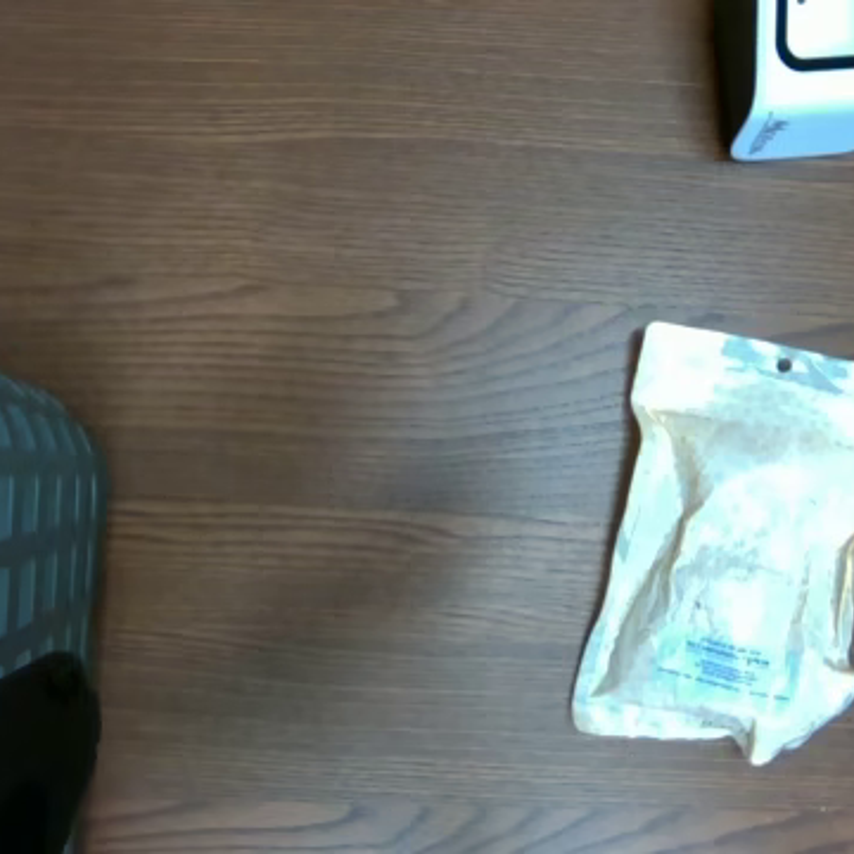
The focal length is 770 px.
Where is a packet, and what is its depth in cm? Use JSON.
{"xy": [779, 425], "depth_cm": 42.0}
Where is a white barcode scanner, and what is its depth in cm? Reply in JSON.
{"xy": [821, 58], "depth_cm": 38.5}
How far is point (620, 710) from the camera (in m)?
0.422
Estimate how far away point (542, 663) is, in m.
0.430
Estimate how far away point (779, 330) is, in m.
0.446
